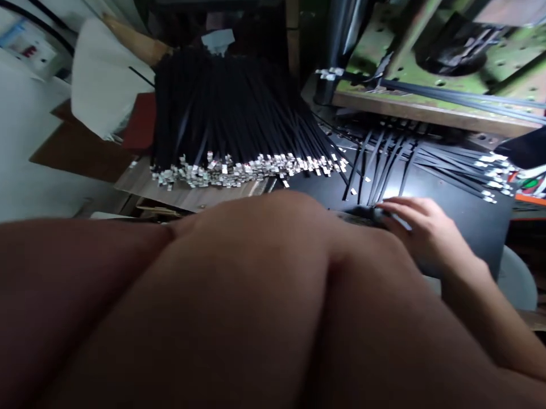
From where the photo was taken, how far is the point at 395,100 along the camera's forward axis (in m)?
0.22

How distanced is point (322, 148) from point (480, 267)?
0.32 meters

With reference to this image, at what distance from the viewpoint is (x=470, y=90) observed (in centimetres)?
20.7

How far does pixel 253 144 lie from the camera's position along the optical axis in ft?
0.92

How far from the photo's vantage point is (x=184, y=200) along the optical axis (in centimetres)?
35.7

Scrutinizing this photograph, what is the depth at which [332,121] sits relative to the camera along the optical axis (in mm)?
358

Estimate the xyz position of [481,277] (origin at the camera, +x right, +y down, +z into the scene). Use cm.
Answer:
(24.8, 11.5, 19.3)

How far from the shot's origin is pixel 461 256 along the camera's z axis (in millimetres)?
190

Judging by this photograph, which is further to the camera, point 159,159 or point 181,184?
point 181,184

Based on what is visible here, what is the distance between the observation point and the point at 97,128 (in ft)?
1.95

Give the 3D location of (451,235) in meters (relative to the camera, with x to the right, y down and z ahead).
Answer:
(0.210, 0.048, 0.192)

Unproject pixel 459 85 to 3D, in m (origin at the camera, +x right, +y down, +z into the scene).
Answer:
(0.247, -0.210, 0.210)

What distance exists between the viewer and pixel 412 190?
31.2 centimetres

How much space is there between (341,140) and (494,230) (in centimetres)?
34.8

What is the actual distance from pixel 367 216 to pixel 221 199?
0.905 feet

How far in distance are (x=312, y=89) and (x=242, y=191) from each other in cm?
34.4

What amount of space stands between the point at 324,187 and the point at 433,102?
0.21 m

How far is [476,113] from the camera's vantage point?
199 millimetres

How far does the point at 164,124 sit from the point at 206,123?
0.10 meters
